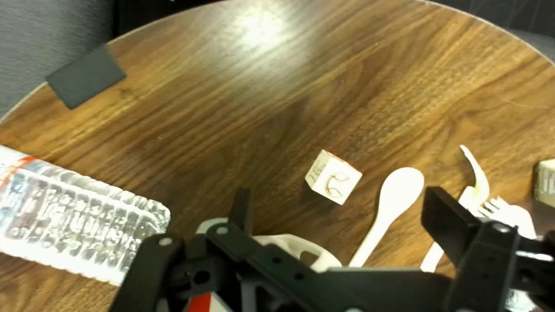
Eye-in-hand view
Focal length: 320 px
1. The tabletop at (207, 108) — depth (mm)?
Maybe 252 mm.
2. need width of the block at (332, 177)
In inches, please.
1.6 in
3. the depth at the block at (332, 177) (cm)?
Approximately 25.3 cm.
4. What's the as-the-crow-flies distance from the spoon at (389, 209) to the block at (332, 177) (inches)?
Just about 3.2 in.
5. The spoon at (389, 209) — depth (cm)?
It's about 29.6 cm away.
